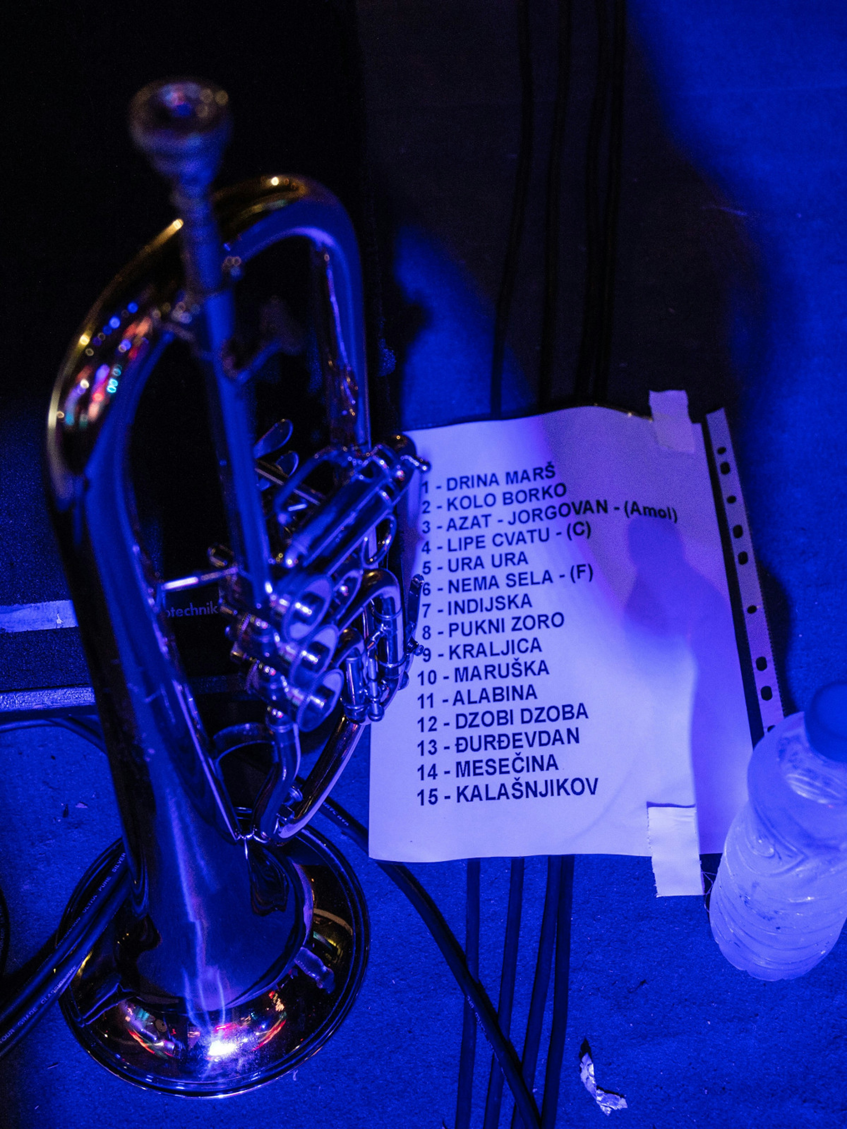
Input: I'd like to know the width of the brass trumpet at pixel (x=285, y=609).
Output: 0.131 metres
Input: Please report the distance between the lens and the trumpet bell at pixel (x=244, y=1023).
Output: 0.588 metres
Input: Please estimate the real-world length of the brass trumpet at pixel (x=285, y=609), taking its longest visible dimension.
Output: 0.393 metres
